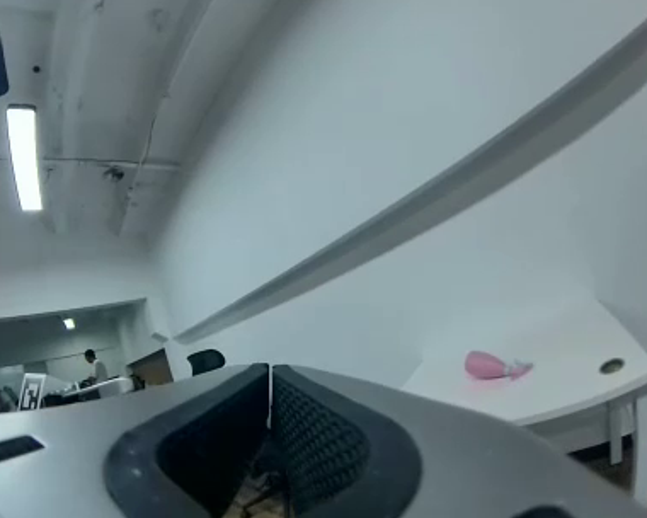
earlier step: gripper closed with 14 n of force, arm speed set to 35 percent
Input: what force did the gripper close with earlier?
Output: 14 n
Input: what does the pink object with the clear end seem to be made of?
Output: plastic or rubber
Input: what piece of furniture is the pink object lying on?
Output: table
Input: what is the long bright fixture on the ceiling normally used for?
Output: it's used to light up the room.
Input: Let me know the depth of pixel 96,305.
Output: 2.4 meters
